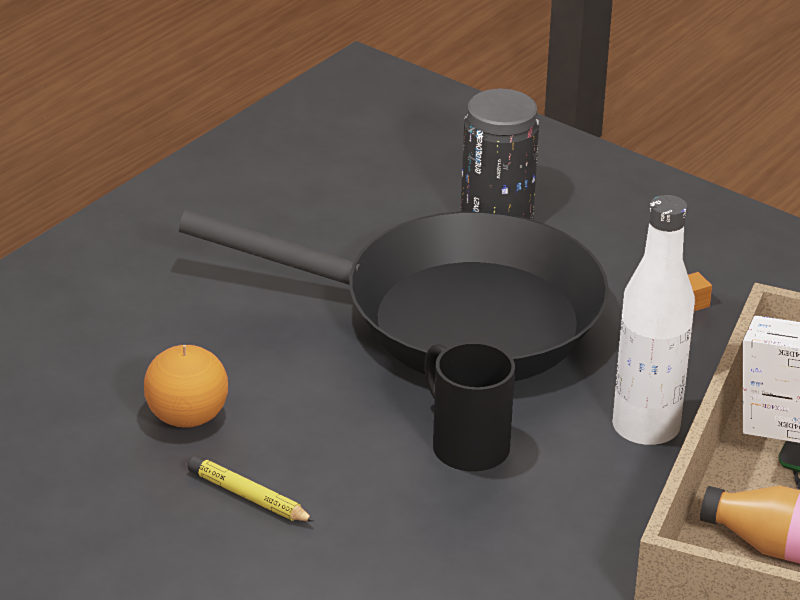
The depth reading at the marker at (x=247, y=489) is 6.6 feet.
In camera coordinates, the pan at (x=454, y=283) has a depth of 7.5 feet.
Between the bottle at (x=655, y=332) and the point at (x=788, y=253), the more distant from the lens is the point at (x=788, y=253).
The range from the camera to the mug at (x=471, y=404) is 6.6 feet.
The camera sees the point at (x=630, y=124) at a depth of 12.4 feet.
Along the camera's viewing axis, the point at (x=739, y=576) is 6.1 feet out.
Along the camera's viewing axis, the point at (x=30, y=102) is 12.4 feet out.
